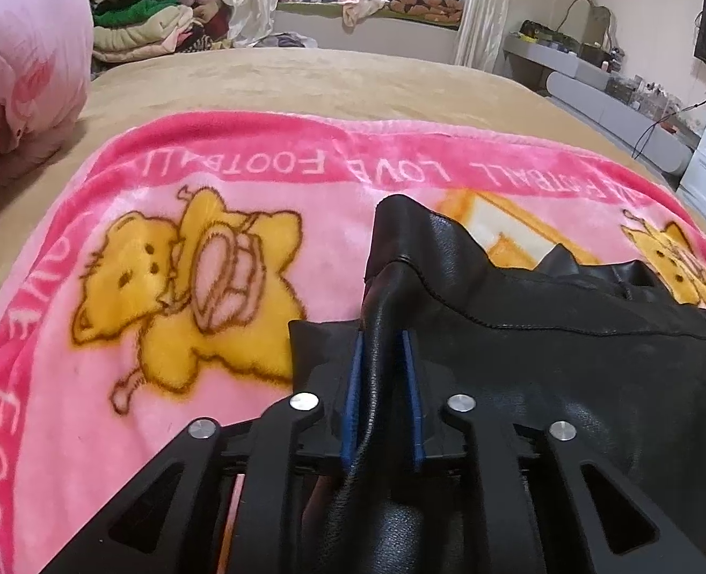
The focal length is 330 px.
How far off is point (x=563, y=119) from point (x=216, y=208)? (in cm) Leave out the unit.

104.0

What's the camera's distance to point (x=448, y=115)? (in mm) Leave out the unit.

565

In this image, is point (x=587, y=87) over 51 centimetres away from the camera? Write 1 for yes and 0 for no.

1

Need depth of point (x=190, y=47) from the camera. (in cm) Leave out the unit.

117.5

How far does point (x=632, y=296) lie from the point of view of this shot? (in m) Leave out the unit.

0.187

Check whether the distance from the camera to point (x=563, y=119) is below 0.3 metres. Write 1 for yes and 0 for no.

0

